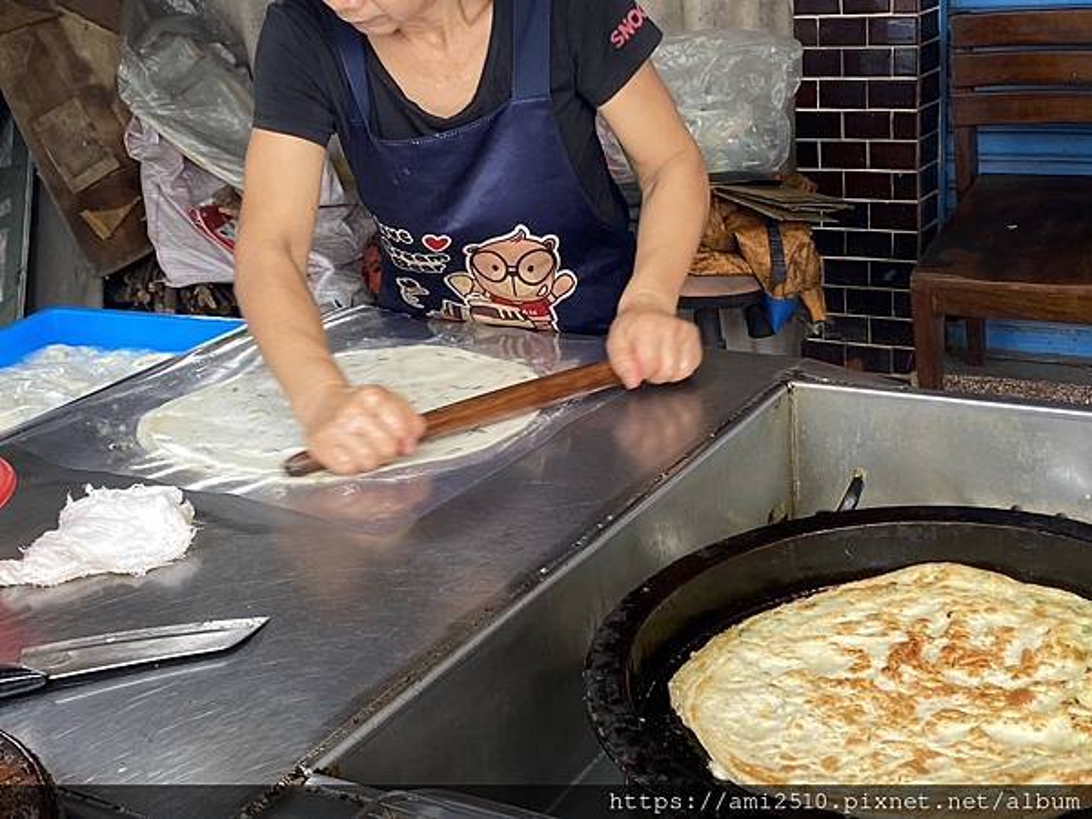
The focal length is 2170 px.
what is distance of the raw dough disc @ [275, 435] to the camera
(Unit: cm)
It's roughly 186 centimetres from the lens.
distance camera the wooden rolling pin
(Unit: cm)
Roughly 180 centimetres from the viewpoint.
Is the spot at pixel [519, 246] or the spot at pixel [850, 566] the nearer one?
The closer one is the spot at pixel [850, 566].
